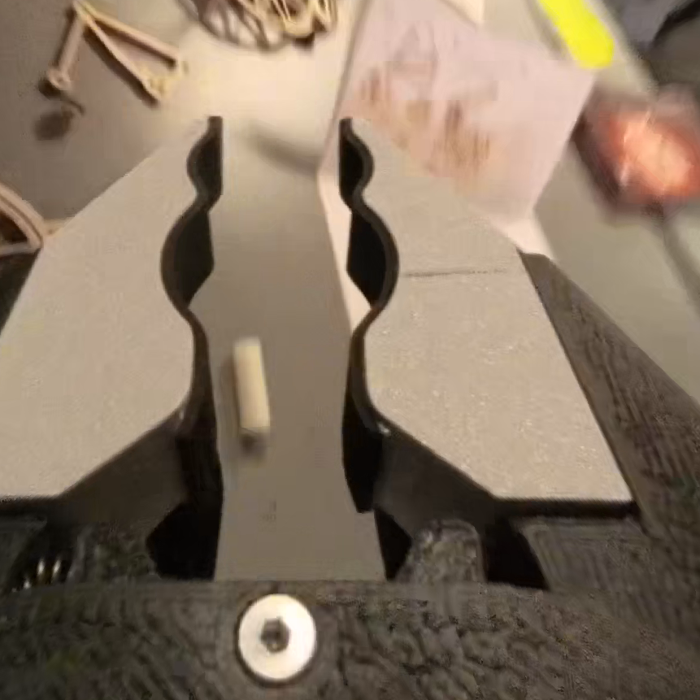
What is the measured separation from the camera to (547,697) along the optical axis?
0.056m

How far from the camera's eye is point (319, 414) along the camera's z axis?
0.804 ft

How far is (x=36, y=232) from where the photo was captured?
18.6 cm

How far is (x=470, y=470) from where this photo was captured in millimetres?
73

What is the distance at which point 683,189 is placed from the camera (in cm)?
51.9

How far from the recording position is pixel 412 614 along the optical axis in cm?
5.9

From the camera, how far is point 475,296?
0.091m

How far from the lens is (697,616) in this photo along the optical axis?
2.58 inches
